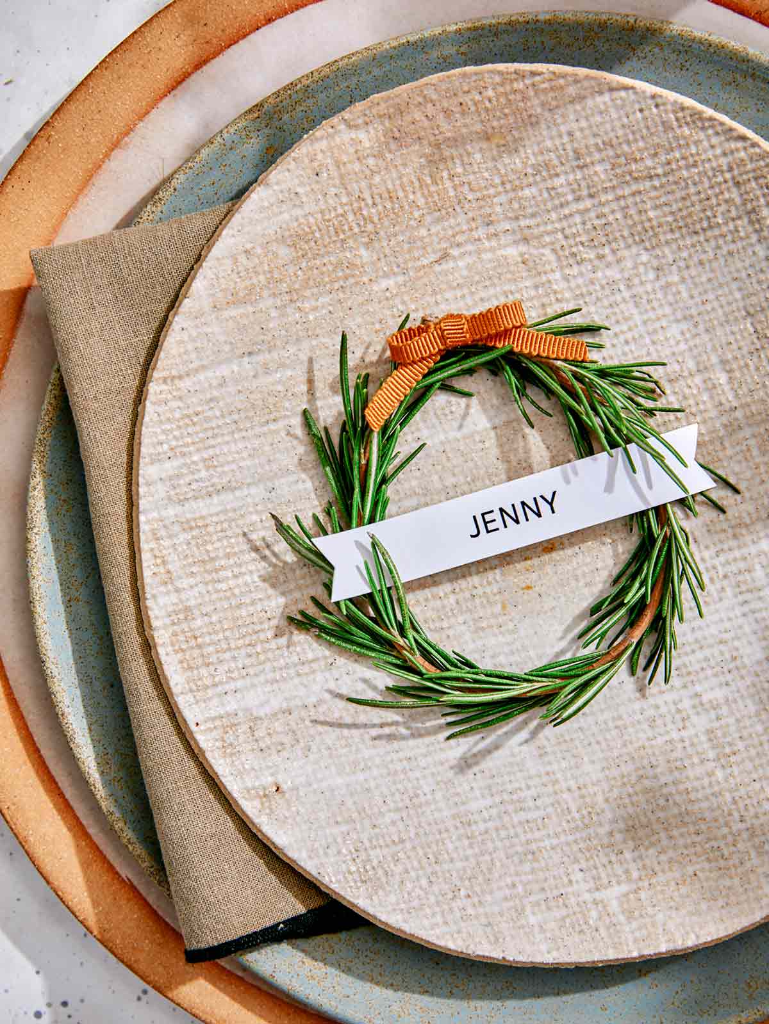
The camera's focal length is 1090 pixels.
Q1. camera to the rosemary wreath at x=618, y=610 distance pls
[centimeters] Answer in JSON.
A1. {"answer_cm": 26.2}

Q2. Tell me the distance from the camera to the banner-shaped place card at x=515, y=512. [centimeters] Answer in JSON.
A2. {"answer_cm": 26.4}

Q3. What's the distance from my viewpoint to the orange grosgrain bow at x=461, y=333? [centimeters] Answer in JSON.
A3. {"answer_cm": 25.8}

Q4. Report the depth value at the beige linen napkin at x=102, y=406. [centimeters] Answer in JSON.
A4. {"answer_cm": 27.1}

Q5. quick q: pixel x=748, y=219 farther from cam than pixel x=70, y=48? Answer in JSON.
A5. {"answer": false}

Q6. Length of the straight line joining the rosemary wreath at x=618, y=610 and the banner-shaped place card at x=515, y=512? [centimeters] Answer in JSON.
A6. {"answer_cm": 3.4}

